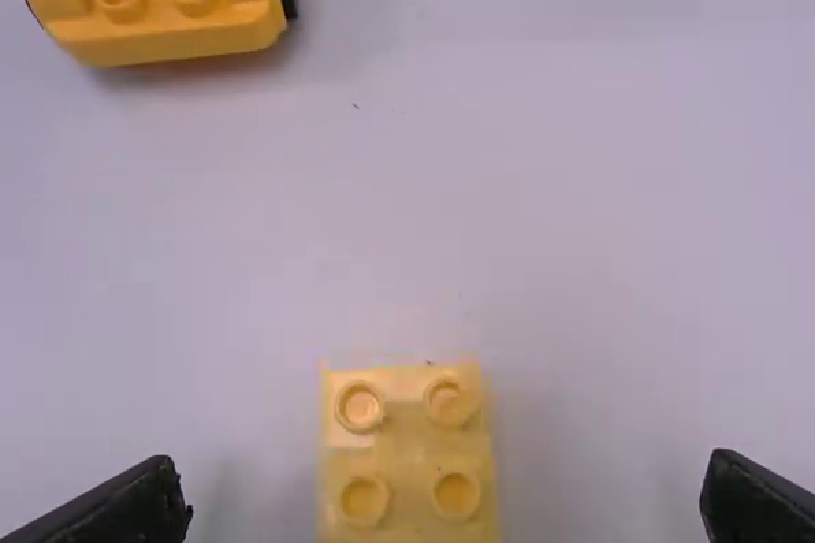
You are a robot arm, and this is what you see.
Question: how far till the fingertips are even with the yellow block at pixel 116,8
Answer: Moving straight along its axis, the tool tip reaches the level of the yellow block at pixel 116,8 after 0.063 metres.

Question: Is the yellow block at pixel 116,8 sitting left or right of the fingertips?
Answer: To grasp the yellow block at pixel 116,8, the jaws have to slide left.

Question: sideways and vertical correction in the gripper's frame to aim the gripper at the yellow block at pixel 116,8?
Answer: To center the yellow block at pixel 116,8 on the tool axis, the gripper moves 0.073 metres left and 0.077 metres up.

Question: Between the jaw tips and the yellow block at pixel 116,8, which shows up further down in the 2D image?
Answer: In the 2D image, the jaw tips appear further down.

